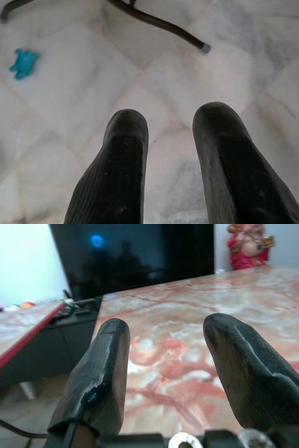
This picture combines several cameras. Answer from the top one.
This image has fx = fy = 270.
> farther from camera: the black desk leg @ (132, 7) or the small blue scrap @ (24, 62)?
the small blue scrap
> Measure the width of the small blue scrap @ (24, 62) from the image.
58 millimetres
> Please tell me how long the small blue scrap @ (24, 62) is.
98 millimetres
